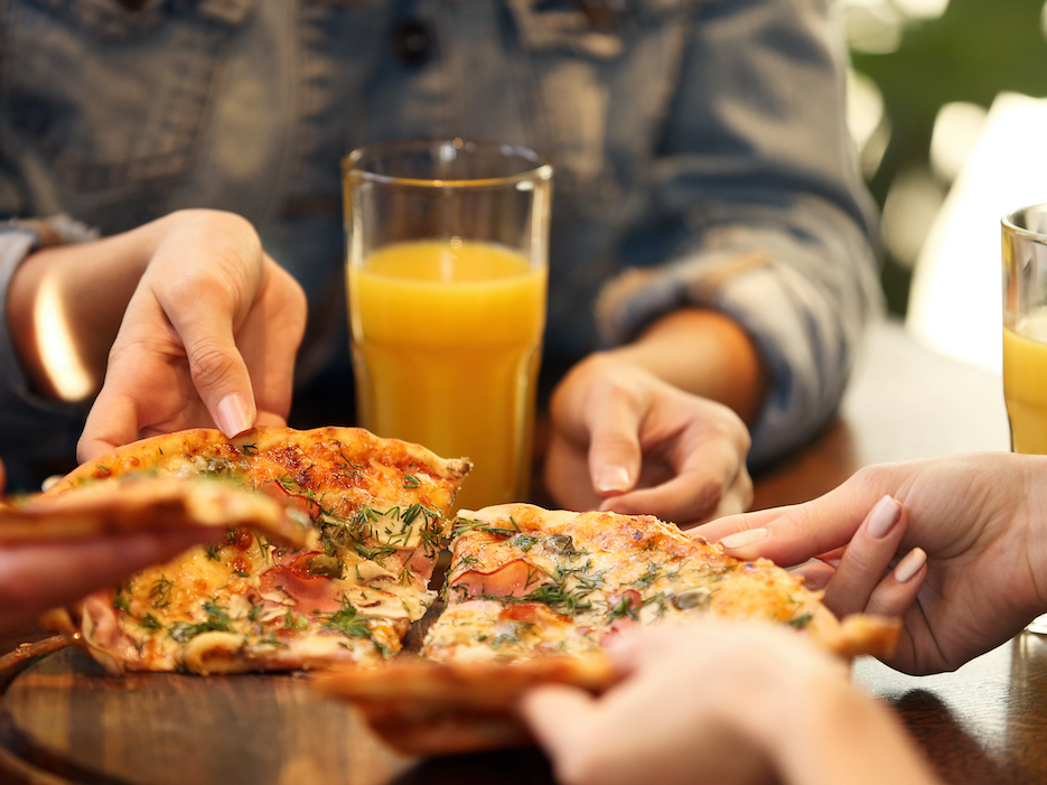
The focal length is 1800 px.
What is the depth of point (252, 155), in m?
0.902
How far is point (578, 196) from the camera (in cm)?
98.6
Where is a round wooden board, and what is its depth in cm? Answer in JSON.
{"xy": [244, 772], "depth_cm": 52.4}
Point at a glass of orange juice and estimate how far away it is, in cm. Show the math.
Position in the image: (450, 298)
Opposite edges: (435, 140), (469, 505)
Span in the image = sqrt((469 - 435)**2 + (505 - 140)**2) = 367 px
Actual span ~ 16.4 cm
Distance from the camera = focal length * actual span / span in the image = 1800 * 16.4 / 367 = 80.4 cm
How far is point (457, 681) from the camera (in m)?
0.482
